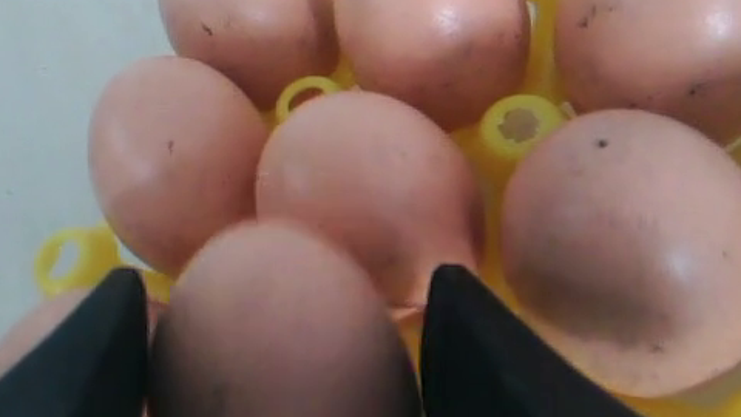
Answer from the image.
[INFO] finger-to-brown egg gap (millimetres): 20
